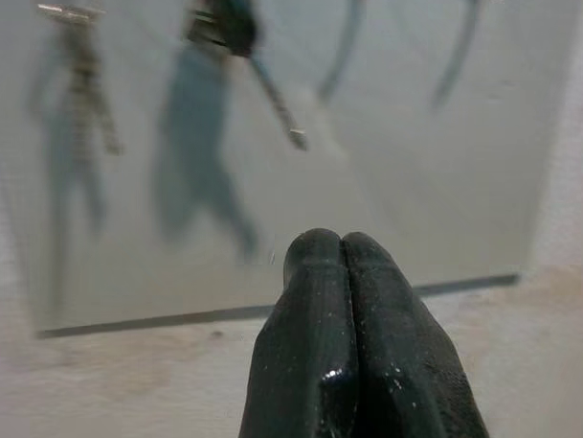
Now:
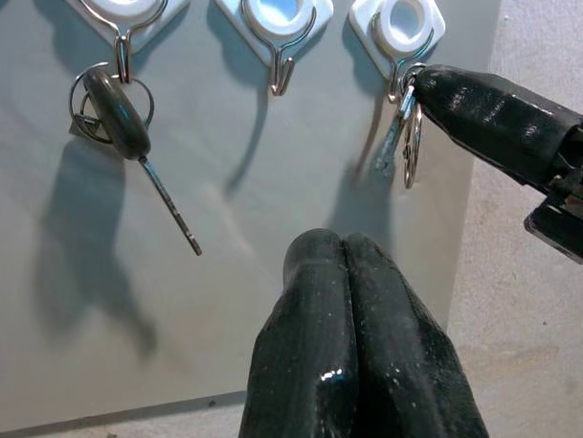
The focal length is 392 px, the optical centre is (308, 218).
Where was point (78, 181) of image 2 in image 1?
[188, 84]
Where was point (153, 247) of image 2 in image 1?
[254, 152]
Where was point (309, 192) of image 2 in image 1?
[400, 97]
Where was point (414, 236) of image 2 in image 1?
[504, 147]
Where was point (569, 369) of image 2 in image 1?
out of view
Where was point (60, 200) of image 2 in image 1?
[172, 103]
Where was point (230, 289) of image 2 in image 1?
[323, 196]
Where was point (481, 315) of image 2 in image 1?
[568, 237]
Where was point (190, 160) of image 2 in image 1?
[287, 63]
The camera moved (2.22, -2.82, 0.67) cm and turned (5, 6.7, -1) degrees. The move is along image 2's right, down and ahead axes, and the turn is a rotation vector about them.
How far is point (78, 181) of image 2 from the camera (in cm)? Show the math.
Same point in image 1: (188, 84)
Lens distortion: small
With the camera's turn undone = (188, 84) rotated by (-5, -6.7, 1) degrees = (142, 114)
Disparity in y = 114 - 181 = -67 px
Pixels from centre = 114 - 218 = -104 px
Depth = (focal length · move down - pixels from centre · move ahead) / disparity = (392 · (-2.82) - (-104) · 0.67) / (-67) = (-1105.44 - (-69.68)) / (-67) = -1035.76 / (-67) = 15.5 cm
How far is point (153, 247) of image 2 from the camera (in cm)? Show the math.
Same point in image 1: (254, 152)
Lens distortion: small
With the camera's turn undone = (254, 152) rotated by (-5, -6.7, 1) degrees = (208, 184)
Disparity in y = 184 - 247 = -63 px
Pixels from centre = 184 - 218 = -34 px
Depth = (focal length · move down - pixels from centre · move ahead) / disparity = (392 · (-2.82) - (-34) · 0.67) / (-63) = (-1105.44 - (-22.78)) / (-63) = -1082.66 / (-63) = 17.2 cm
